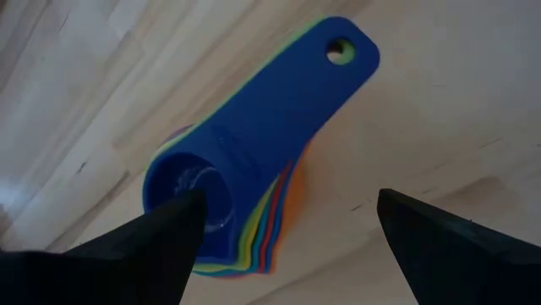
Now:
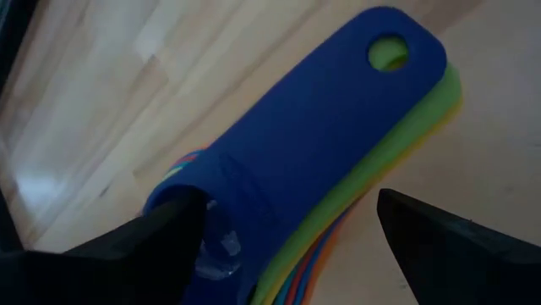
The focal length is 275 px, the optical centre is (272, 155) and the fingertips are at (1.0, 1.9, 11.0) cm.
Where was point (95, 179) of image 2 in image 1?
[72, 155]
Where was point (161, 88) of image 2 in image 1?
[138, 61]
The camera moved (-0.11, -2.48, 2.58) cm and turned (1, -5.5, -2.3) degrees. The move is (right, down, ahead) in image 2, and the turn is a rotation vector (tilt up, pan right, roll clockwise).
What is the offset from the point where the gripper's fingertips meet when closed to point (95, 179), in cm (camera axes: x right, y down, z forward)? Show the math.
Match in image 1: (72, 155)
Lens distortion: small
Without the rotation = (72, 155) rotated by (-1, 5.5, 2.3) degrees = (110, 153)
Shift in y = 153 − 179 = -26 px
Pixels from centre = 153 − 155 = -2 px
Depth = (focal length × move down − pixels from centre × move ahead) / shift = (275 × (-2.48) − (-2) × 2.58) / (-26) = (-682 − (-5.16)) / (-26) = -676.84 / (-26) = 26.0 cm
Right of the camera ≈ -17.0 cm
Down from the camera ≈ 2.3 cm
From the fingertips = (right, down, depth) − fingertips = (-17.0, 2.3, 26.0) − (1.0, 1.9, 11.0) = (-18.0, 0.4, 15.0) cm
If I closed now, would that point be between the fingertips? no
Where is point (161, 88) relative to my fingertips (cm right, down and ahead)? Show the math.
Match in image 1: (138, 61)
Lens distortion: small
Without the rotation = (138, 61) rotated by (-1, 5.5, 2.3) degrees = (173, 65)
Shift in y = 65 − 88 = -23 px
Pixels from centre = 65 − 155 = -90 px
Depth = (focal length × move down − pixels from centre × move ahead) / shift = (275 × (-2.48) − (-90) × 2.58) / (-23) = (-682 − (-232.2)) / (-23) = -449.8 / (-23) = 19.6 cm
Right of the camera = (x − centre x) × depth / focal length = (161 − 272) × 19.6 / 275 = -7.9 cm
Down from the camera = (y − centre y) × depth / focal length = (88 − 155) × 19.6 / 275 = -4.8 cm
From the fingertips = (right, down, depth) − fingertips = (-7.9, -4.8, 19.6) − (1.0, 1.9, 11.0) = (-8.9, -6.7, 8.6) cm
If I closed now, would that point be between the fingertips? no
